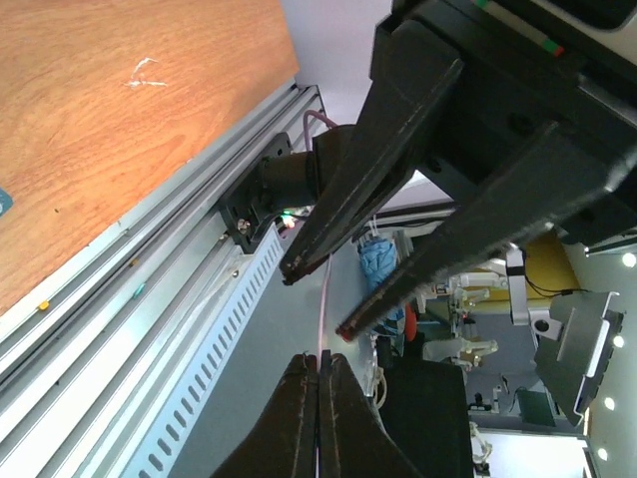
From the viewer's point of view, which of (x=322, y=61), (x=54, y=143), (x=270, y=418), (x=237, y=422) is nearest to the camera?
(x=270, y=418)

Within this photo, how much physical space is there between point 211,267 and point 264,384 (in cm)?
15.2

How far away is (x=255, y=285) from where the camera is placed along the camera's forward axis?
424mm

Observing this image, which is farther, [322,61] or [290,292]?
[322,61]

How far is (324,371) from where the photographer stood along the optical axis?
0.08 metres

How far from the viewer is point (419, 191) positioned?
793 mm

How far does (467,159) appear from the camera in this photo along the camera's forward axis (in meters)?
0.14

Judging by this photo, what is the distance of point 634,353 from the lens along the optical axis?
9.603 ft

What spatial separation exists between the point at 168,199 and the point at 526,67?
29.0cm

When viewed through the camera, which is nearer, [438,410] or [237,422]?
[237,422]

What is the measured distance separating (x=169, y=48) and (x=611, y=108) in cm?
34.1

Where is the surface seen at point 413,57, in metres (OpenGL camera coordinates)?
(0.026, 0.049, -0.104)

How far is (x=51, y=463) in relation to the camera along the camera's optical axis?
21.2 centimetres

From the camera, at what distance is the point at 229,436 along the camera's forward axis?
35.7 cm

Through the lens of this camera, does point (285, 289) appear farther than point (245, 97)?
Yes

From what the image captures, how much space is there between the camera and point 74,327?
236 millimetres

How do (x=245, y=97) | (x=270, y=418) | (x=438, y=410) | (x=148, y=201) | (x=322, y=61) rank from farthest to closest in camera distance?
(x=438, y=410)
(x=322, y=61)
(x=245, y=97)
(x=148, y=201)
(x=270, y=418)

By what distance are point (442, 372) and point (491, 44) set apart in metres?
1.56

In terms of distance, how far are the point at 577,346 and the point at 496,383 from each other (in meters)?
3.46

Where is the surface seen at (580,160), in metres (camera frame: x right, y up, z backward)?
(0.062, 0.019, -0.091)

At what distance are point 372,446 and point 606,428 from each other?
4.28m

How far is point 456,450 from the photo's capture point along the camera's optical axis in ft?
4.15

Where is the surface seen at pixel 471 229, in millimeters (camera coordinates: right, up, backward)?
(39, 3, -98)
